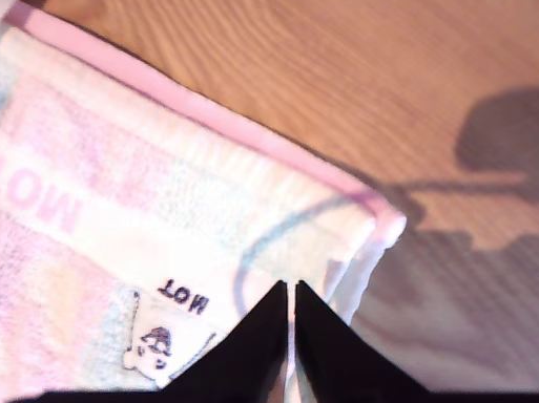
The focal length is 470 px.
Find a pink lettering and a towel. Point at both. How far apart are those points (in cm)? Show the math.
Pink lettering: at (56, 204), depth ≈ 18.5 cm
Towel: at (123, 216), depth ≈ 18.0 cm
Gap across the image ≈ 2.8 cm
Depth gap = 18.5 - 18.0 = 0.5 cm
Distance = sqrt(gap across the image^2 + depth gap^2) = sqrt(2.8^2 + 0.5^2) = 2.8 cm
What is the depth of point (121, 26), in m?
0.190
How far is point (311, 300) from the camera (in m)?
0.114
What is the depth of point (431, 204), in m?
0.164
